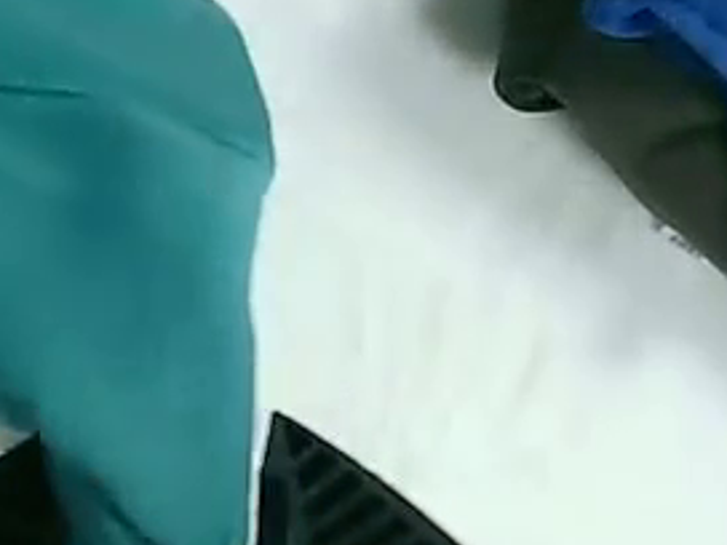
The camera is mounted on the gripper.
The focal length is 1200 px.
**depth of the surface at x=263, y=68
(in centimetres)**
Somewhere near 23.8 centimetres.

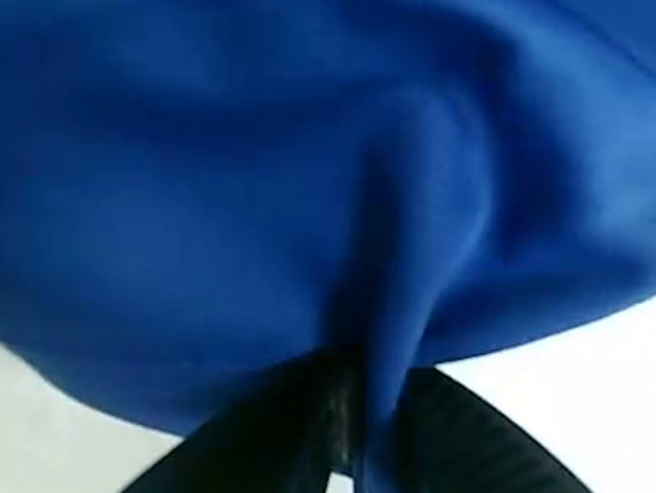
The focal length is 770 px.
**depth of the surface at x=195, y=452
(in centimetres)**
Somewhere near 10.6 centimetres.

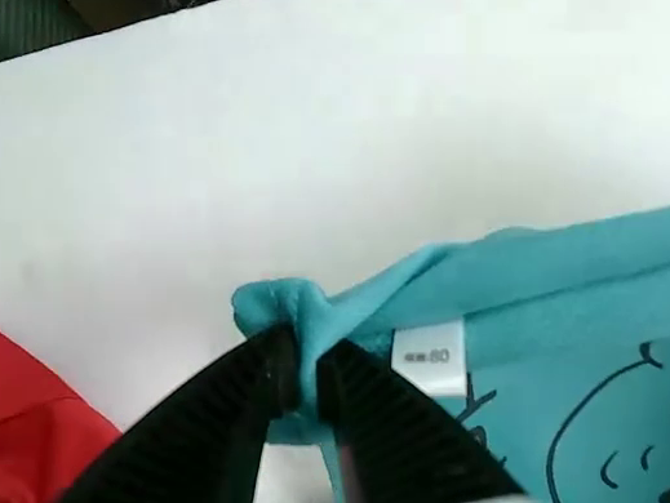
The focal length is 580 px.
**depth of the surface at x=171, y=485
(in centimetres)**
Somewhere near 8.4 centimetres.

